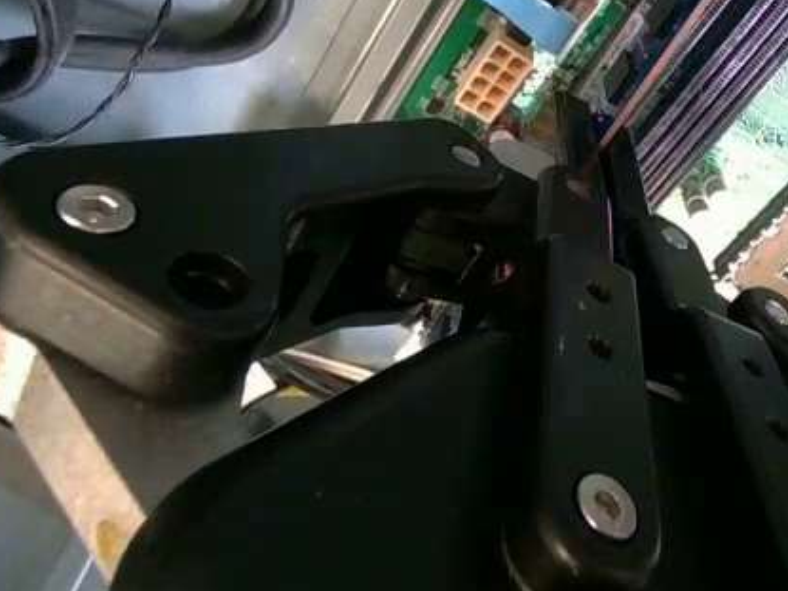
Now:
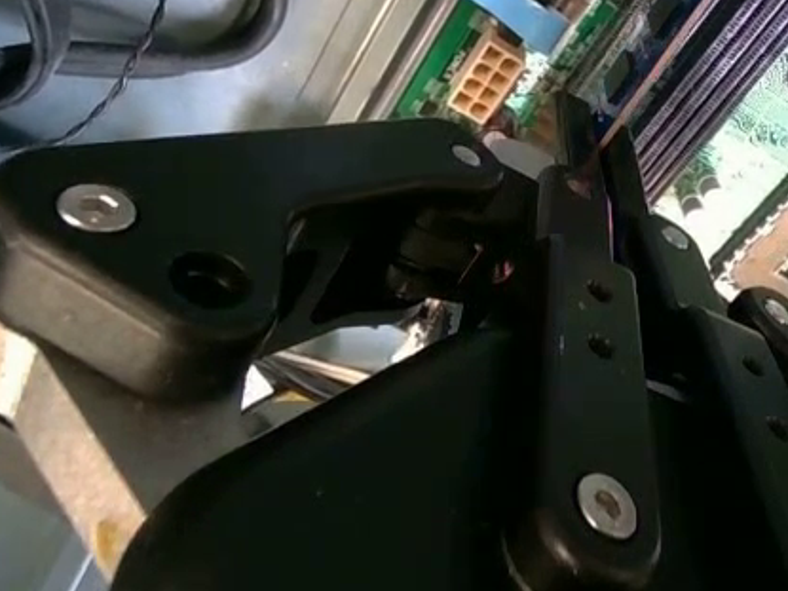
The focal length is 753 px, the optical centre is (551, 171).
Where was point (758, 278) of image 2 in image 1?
[760, 279]
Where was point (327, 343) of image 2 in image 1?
[329, 341]
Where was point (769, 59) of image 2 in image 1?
[778, 62]
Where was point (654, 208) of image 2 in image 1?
[656, 209]
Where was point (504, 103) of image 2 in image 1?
[511, 102]
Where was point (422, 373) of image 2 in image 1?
on the gripper
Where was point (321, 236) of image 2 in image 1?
on the gripper
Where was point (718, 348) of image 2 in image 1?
on the gripper
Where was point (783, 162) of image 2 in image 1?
out of view
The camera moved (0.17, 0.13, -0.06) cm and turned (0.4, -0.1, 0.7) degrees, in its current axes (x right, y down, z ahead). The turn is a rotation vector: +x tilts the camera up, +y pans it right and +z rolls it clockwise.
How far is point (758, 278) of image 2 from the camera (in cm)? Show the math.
Same point in image 1: (760, 279)
Lens distortion: small
Without the rotation = (760, 279) rotated by (-0.4, 0.1, -0.7) degrees = (763, 282)
Disparity in x = 763 − 758 = 5 px, too small to triangulate
Depth by eye ≈ 20.8 cm
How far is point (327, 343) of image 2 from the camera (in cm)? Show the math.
Same point in image 1: (329, 341)
Lens distortion: small
Without the rotation = (329, 341) rotated by (-0.4, 0.1, -0.7) degrees = (332, 349)
Disparity in y = 349 − 343 = 6 px, too small to triangulate
Depth by eye ≈ 23.2 cm
